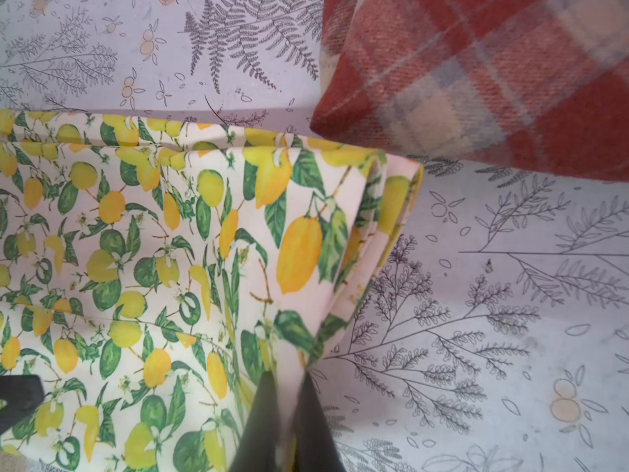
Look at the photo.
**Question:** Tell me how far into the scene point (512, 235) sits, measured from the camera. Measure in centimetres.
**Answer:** 16.7 cm.

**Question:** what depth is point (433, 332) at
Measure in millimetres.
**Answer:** Point (433, 332) sits about 169 mm away.

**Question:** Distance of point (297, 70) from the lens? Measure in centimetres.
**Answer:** It's roughly 19.0 cm from the lens.

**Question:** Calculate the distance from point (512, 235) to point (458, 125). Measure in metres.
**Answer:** Estimated: 0.071 m.

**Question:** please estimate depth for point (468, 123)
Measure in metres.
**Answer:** Maybe 0.135 m.

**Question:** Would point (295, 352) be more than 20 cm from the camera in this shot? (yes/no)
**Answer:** no

